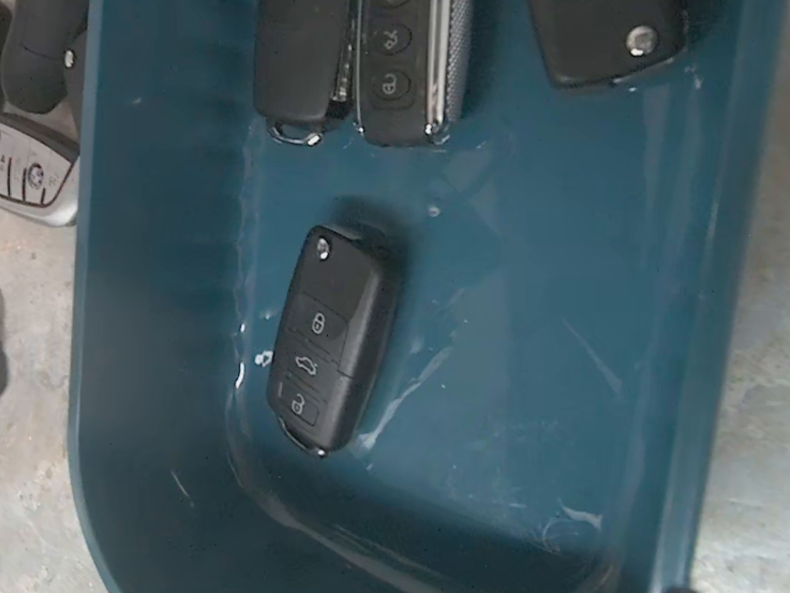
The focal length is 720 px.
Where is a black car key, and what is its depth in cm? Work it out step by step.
Location: (331, 330)
Edge pixels: (299, 443), (359, 244)
Apparent size = sqrt((359 - 299)^2 + (443 - 244)^2) = 208 px
True size: about 6.5 cm
Distance from the camera = focal length * true size / apparent size = 720 * 6.5 / 208 = 22.5 cm
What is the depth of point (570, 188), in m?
0.192
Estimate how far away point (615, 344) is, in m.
0.186
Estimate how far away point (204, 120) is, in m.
0.241
